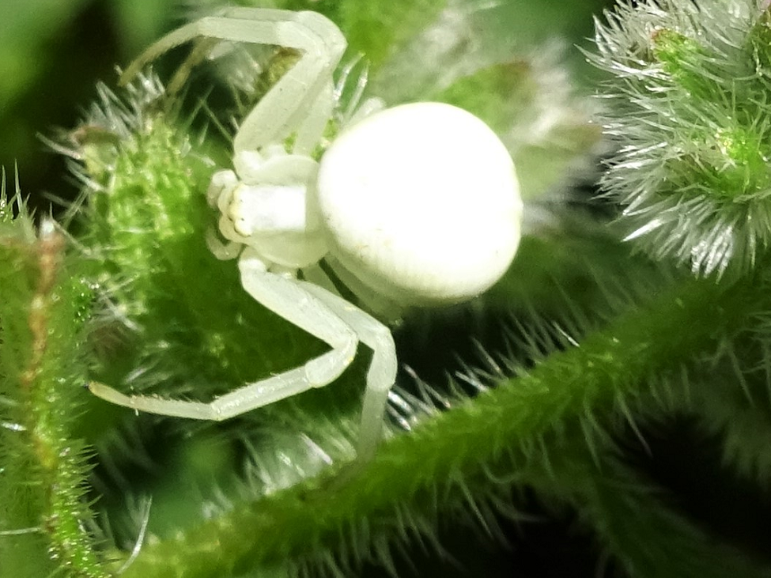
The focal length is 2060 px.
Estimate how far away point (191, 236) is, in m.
0.08
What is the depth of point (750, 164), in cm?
6.8
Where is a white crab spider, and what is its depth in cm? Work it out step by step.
Location: (345, 212)
Edges: (321, 15), (369, 452)
Span in pixels = √((369 - 321)² + (452 - 15)²) = 440 px
Actual span ≈ 1.7 cm
Distance from the camera = focal length × actual span / span in pixels = 2060 × 1.7 / 440 = 8.0 cm
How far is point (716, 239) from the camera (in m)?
0.07
